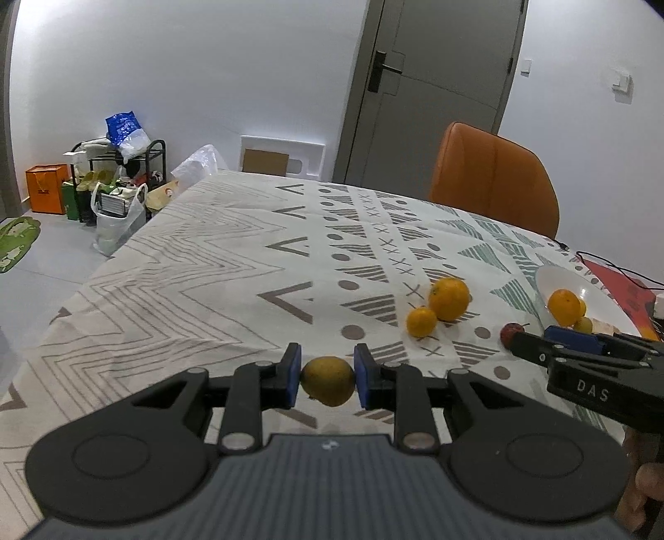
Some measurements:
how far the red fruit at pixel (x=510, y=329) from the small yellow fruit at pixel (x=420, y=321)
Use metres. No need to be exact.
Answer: 0.09 m
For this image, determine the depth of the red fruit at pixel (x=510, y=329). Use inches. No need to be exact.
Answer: 10 in
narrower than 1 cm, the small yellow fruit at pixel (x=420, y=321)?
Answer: No
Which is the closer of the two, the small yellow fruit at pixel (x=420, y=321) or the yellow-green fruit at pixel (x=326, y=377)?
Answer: The yellow-green fruit
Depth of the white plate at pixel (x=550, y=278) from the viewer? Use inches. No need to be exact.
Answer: 12 in
